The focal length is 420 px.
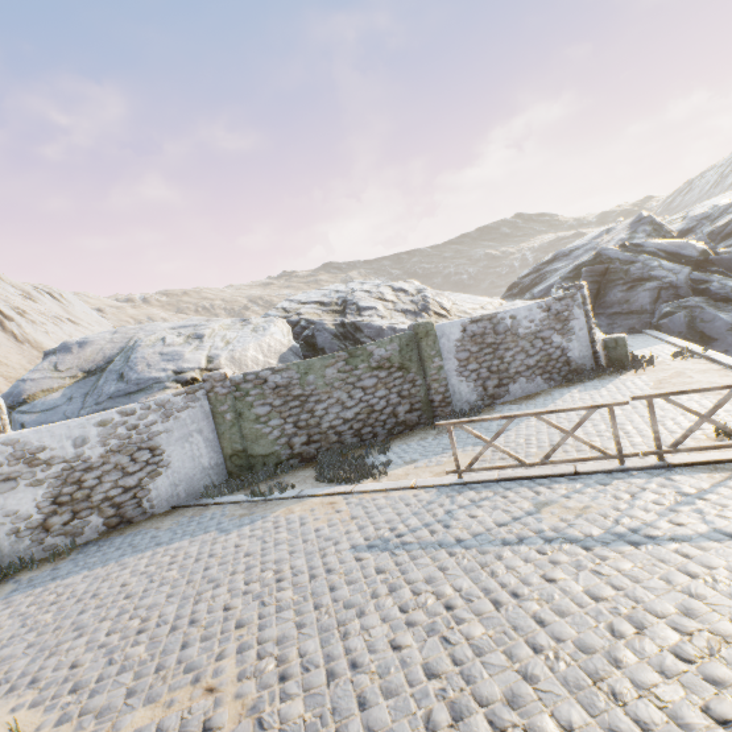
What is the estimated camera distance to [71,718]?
493cm

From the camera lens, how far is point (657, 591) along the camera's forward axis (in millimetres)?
4546

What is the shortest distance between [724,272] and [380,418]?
19523 mm

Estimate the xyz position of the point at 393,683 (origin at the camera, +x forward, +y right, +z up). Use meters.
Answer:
(4.27, 0.28, -3.14)

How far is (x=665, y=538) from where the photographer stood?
534 cm

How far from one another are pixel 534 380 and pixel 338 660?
1145cm

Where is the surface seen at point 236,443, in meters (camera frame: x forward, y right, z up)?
(12.00, -3.62, -2.18)

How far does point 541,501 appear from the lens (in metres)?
7.00

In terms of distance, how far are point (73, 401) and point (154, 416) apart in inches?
154

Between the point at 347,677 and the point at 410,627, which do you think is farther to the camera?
the point at 410,627

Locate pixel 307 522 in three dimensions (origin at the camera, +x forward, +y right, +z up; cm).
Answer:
(845, -114, -309)

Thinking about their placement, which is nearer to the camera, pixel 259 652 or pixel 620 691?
pixel 620 691

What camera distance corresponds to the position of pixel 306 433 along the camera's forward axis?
12494mm

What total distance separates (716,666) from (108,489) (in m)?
11.9

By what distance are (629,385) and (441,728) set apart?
11349 millimetres

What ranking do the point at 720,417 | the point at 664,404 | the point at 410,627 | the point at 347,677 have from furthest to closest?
1. the point at 664,404
2. the point at 720,417
3. the point at 410,627
4. the point at 347,677

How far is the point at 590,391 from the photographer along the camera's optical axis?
1267cm

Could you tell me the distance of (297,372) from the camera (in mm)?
12385

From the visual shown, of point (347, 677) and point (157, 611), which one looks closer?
point (347, 677)

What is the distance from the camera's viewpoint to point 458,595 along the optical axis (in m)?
5.29

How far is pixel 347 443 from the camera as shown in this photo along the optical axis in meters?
12.6

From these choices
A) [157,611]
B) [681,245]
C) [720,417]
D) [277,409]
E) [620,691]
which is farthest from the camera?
[681,245]

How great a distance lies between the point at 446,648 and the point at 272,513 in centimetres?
564
